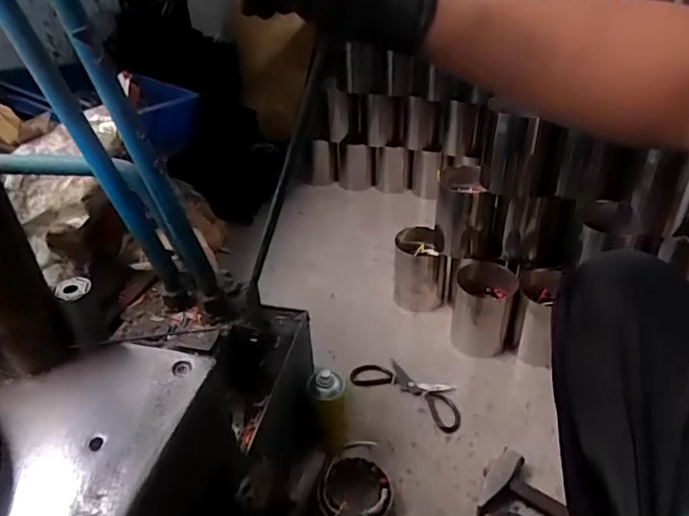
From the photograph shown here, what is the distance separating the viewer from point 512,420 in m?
1.029

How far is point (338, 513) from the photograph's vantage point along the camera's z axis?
84.0 centimetres

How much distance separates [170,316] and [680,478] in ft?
1.965

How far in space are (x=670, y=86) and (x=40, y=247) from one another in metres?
0.730

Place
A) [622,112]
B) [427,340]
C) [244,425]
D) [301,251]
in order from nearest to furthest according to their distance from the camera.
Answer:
1. [622,112]
2. [244,425]
3. [427,340]
4. [301,251]

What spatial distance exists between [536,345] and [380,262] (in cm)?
48.0

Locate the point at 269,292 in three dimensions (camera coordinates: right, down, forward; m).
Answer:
(-0.181, 0.083, 1.326)

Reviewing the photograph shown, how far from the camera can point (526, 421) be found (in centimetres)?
102.5

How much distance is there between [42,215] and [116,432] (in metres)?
0.396

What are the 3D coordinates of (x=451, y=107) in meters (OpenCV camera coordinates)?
(0.296, -0.415, 1.514)

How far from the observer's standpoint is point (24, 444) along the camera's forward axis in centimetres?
48.6

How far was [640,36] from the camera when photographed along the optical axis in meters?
0.397

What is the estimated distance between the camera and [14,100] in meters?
1.060

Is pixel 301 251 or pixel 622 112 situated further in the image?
pixel 301 251

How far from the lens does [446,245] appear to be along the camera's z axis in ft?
4.108

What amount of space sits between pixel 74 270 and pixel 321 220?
94.0cm

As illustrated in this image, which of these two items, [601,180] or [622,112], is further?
[601,180]

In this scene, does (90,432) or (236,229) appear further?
(236,229)

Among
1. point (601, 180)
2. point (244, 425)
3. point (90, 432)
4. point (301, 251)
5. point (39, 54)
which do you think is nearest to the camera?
point (90, 432)

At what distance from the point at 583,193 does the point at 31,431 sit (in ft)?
3.203

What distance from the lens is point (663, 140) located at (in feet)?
1.384

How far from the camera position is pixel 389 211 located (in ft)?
5.400

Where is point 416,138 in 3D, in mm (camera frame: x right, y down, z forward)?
(209, -346, 1585)
